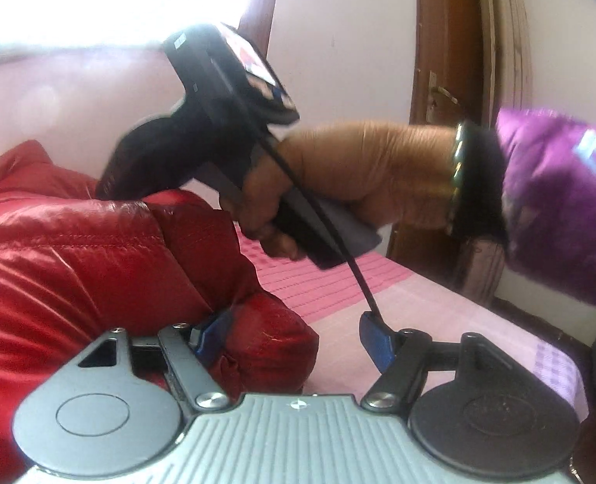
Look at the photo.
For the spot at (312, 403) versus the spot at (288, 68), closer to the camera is the spot at (312, 403).
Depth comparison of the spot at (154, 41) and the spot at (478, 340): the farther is the spot at (154, 41).
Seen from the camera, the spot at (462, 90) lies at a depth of 929 millimetres.
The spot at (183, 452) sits 41 millimetres from the camera.
